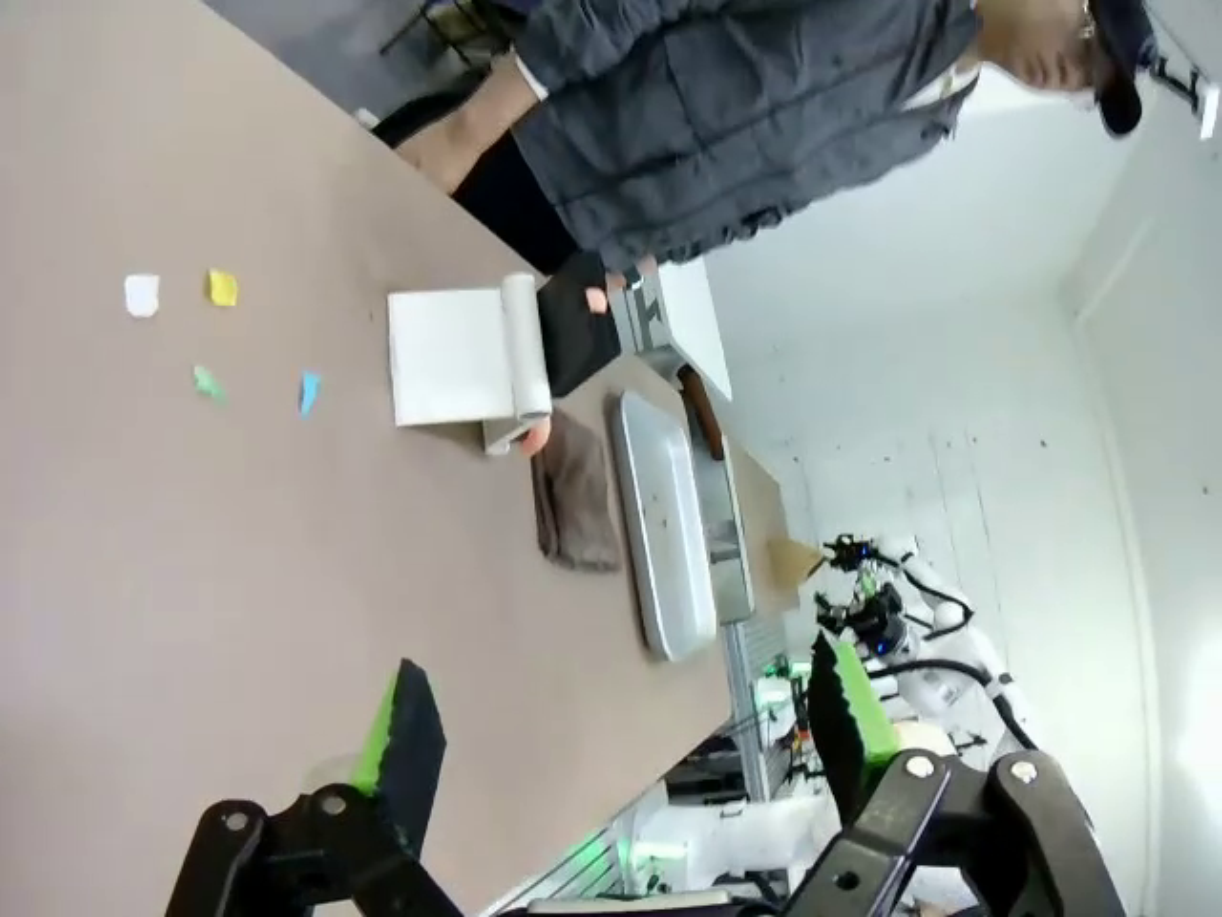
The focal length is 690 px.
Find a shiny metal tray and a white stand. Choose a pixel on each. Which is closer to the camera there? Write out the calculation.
Shiny metal tray: pixel (669, 447), depth ~ 112.5 cm
White stand: pixel (468, 363), depth ~ 48.4 cm
Comparison: 48.4 < 112.5
Answer: white stand
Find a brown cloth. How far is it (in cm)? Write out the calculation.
Position in the image: (579, 539)
Edge pixels: (565, 416), (582, 570)
Span in the image = sqrt((582 - 565)**2 + (570 - 416)**2) = 155 px
Actual span ~ 16.8 cm
Depth = focal length * actual span / span in the image = 690 * 16.8 / 155 = 74.8 cm
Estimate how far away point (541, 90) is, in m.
0.683
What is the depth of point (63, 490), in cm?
22.4
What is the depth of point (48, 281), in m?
0.221
